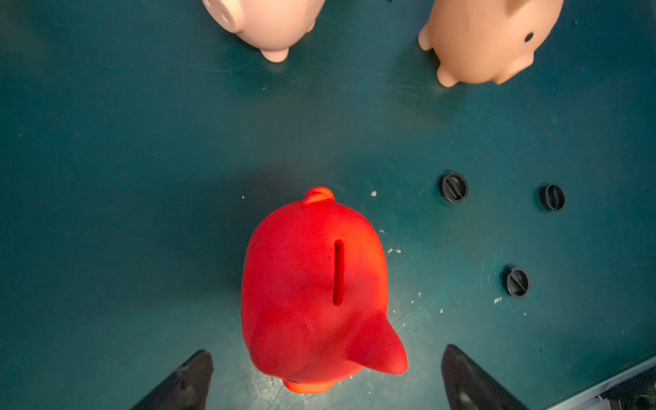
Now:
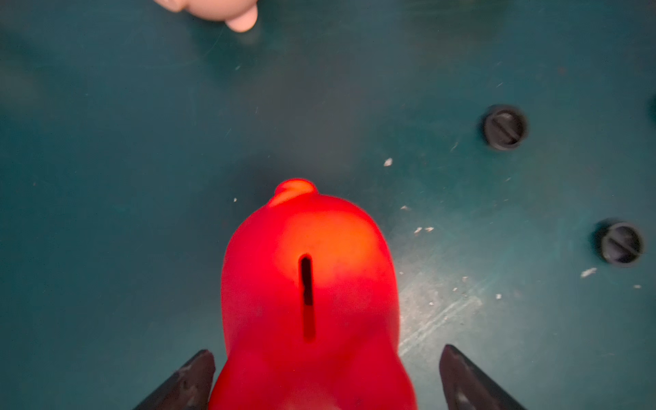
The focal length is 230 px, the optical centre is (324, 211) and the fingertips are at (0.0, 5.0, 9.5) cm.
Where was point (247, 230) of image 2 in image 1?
[288, 217]
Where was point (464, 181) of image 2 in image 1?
[424, 219]
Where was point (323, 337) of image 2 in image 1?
[346, 303]
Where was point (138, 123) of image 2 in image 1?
[160, 108]
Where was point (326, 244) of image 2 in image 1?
[353, 236]
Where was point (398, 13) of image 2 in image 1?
[393, 88]
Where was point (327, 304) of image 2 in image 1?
[352, 278]
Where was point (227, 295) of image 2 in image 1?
[269, 260]
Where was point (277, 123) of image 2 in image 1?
[290, 141]
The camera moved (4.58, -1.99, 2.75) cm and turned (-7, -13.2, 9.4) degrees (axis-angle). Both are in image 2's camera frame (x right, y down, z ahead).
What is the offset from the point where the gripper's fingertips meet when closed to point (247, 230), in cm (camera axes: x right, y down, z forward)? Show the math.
In image 1: (288, 217)
Lens distortion: small
With the camera's turn undone = (288, 217) rotated by (7, 13.2, -9.4) degrees = (340, 190)
Disparity in x = 340 - 247 = 93 px
Pixels from centre = 340 - 324 = 16 px
Depth = (focal length * move right - pixels from centre * move ahead) / disparity = (230 * 4.58 - 16 * 2.75) / 93 = (1053.4 - 44) / 93 = 1009.4 / 93 = 10.9 cm
Right of the camera = (x - centre x) * depth / focal length = (247 - 324) * 10.9 / 230 = -3.6 cm
Down from the camera = (y - centre y) * depth / focal length = (230 - 211) * 10.9 / 230 = 0.9 cm
Offset = (right, down, depth) - fingertips = (-3.6, 0.9, 10.9) - (0.0, 5.0, 9.5) = (-3.6, -4.1, 1.4) cm
Is that point where the fingertips would close? no
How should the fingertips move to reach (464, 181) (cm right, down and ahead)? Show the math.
In image 1: (424, 219)
Lens distortion: small
With the camera's turn undone = (424, 219) rotated by (7, 13.2, -9.4) degrees = (494, 166)
Disparity in x = 494 - 464 = 30 px
Pixels from centre = 494 - 324 = 170 px
Depth = (focal length * move right - pixels from centre * move ahead) / disparity = (230 * 4.58 - 170 * 2.75) / 30 = (1053.4 - 467.5) / 30 = 585.9 / 30 = 19.5 cm
Right of the camera = (x - centre x) * depth / focal length = (464 - 324) * 19.5 / 230 = 11.9 cm
Down from the camera = (y - centre y) * depth / focal length = (181 - 211) * 19.5 / 230 = -2.5 cm
Offset = (right, down, depth) - fingertips = (11.9, -2.5, 19.5) - (0.0, 5.0, 9.5) = (11.9, -7.5, 10.0) cm
Is that point where the fingertips would close? no
